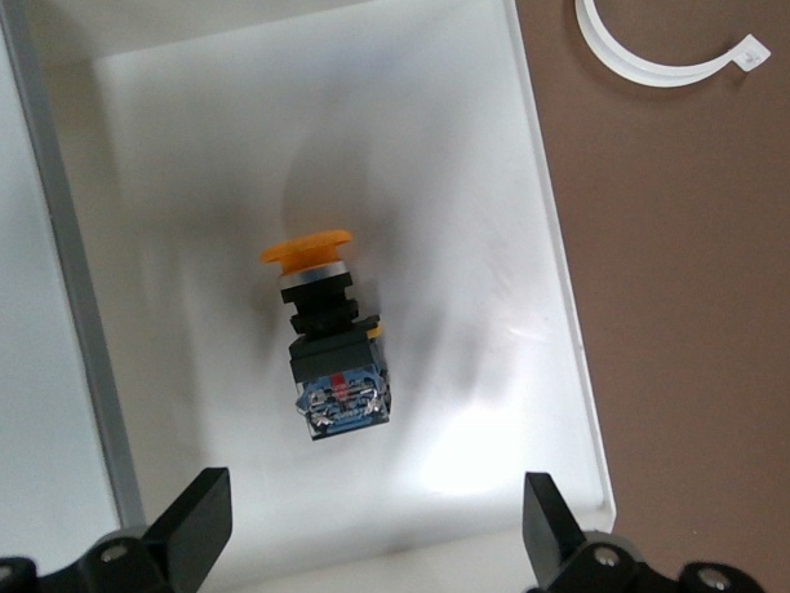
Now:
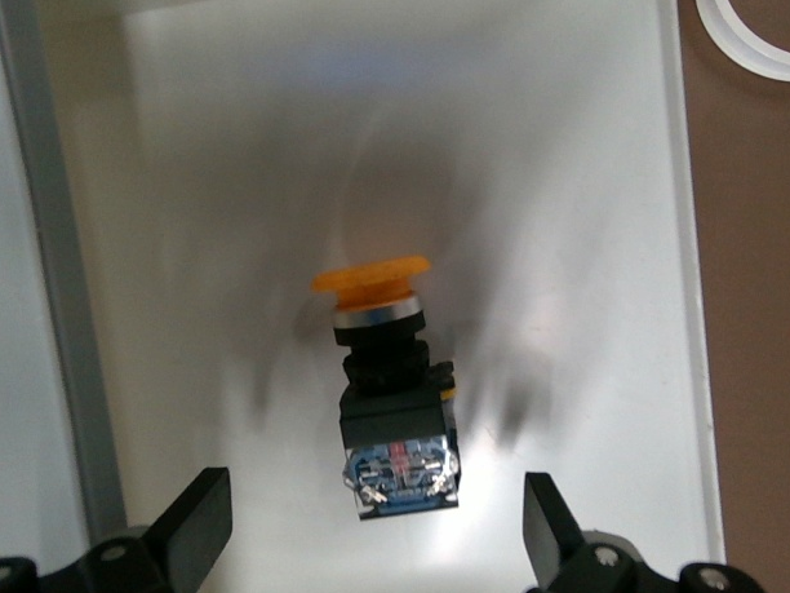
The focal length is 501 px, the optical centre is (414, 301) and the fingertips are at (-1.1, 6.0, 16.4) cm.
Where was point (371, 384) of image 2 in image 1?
[312, 329]
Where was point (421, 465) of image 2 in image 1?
[357, 391]
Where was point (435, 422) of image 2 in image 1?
[364, 354]
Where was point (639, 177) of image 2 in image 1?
[509, 161]
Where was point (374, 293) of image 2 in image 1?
[309, 259]
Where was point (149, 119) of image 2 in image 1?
[120, 138]
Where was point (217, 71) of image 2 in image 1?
[173, 99]
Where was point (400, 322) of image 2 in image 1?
[331, 279]
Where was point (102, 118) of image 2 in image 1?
[80, 141]
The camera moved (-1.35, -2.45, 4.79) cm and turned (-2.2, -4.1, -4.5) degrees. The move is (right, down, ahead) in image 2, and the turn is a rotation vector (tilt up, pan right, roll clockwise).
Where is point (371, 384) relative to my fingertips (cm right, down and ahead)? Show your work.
Match in image 1: (312, 329)
Lens distortion: small
Corrected for the turn = (312, 329) rotated by (2.2, 4.1, 4.5) degrees = (348, 303)
Parallax in y = 303 - 384 = -81 px
Pixels from centre = 303 - 301 = 2 px
Depth = (focal length * move down - pixels from centre * move ahead) / parallax = (501 * (-2.45) - 2 * 4.79) / (-81) = (-1227.45 - 9.58) / (-81) = -1237.03 / (-81) = 15.3 cm
Right of the camera = (x - centre x) * depth / focal length = (371 - 414) * 15.3 / 501 = -1.3 cm
Down from the camera = (y - centre y) * depth / focal length = (384 - 301) * 15.3 / 501 = 2.5 cm
From the fingertips = (right, down, depth) - fingertips = (-1.3, 2.5, 15.3) - (-1.1, 6.0, 16.4) = (-0.2, -3.5, -1.1) cm
Between the fingers? no
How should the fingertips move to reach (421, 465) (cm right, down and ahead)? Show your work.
Match in image 1: (357, 391)
Lens distortion: small
Corrected for the turn = (357, 391) rotated by (2.2, 4.1, 4.5) degrees = (387, 368)
Parallax in y = 368 - 465 = -97 px
Pixels from centre = 368 - 301 = 67 px
Depth = (focal length * move down - pixels from centre * move ahead) / parallax = (501 * (-2.45) - 67 * 4.79) / (-97) = (-1227.45 - 320.93) / (-97) = -1548.38 / (-97) = 16.0 cm
Right of the camera = (x - centre x) * depth / focal length = (421 - 414) * 16.0 / 501 = 0.2 cm
Down from the camera = (y - centre y) * depth / focal length = (465 - 301) * 16.0 / 501 = 5.2 cm
From the fingertips = (right, down, depth) - fingertips = (0.2, 5.2, 16.0) - (-1.1, 6.0, 16.4) = (1.3, -0.8, -0.4) cm
Between the fingers? yes
